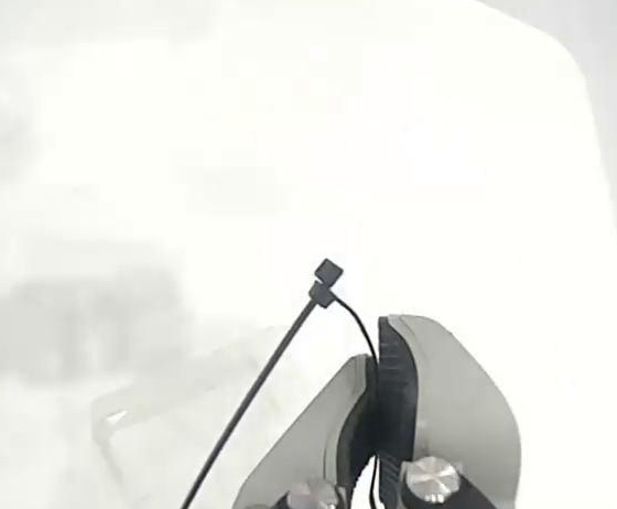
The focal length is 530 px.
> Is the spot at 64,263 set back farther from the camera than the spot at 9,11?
No
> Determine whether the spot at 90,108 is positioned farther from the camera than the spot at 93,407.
Yes
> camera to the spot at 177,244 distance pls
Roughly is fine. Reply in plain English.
The distance between the lens and the spot at 177,244 is 313 mm.
